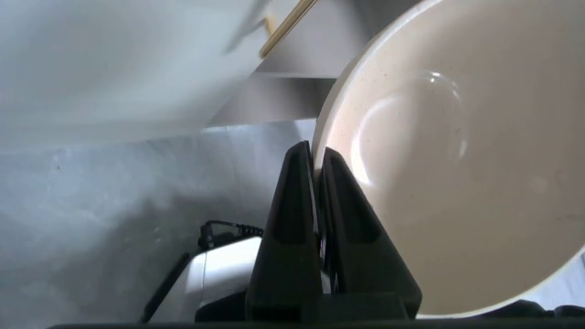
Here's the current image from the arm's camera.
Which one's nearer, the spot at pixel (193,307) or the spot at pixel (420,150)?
the spot at pixel (420,150)

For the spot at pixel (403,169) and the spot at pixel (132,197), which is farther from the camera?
the spot at pixel (132,197)

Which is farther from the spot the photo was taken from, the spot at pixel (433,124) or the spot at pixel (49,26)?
the spot at pixel (49,26)

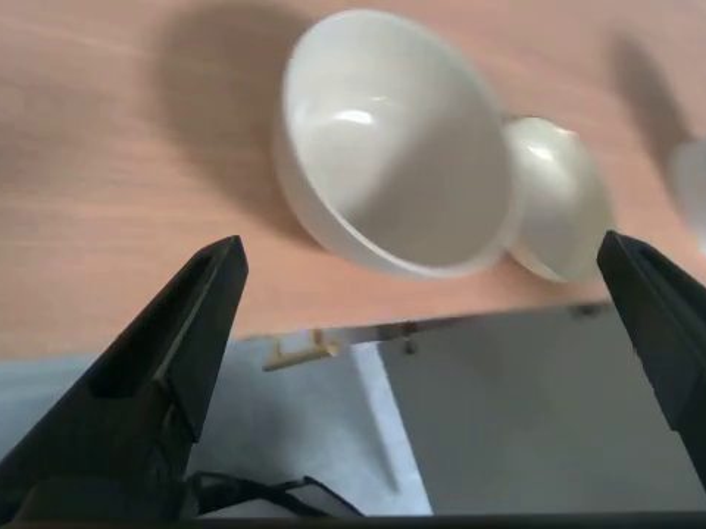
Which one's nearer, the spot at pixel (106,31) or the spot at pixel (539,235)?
the spot at pixel (106,31)

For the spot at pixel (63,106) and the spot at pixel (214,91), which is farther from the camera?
the spot at pixel (214,91)

